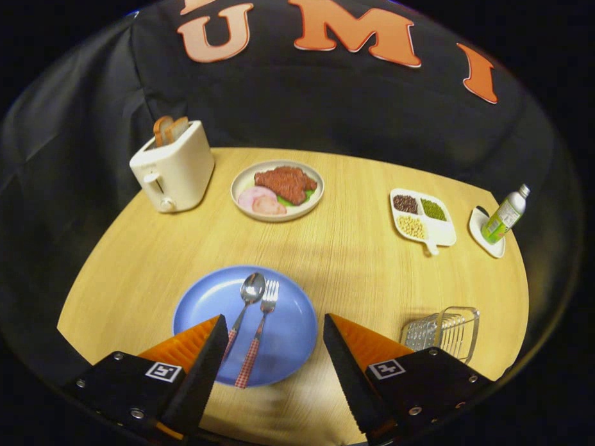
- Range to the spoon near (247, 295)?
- I'd estimate 282 mm.
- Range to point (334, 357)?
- I'd estimate 104 mm.
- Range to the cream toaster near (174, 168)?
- I'd estimate 338 mm.
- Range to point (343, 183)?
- I'd estimate 500 mm.
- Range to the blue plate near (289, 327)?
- I'd estimate 257 mm.
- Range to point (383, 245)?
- I'd estimate 366 mm.
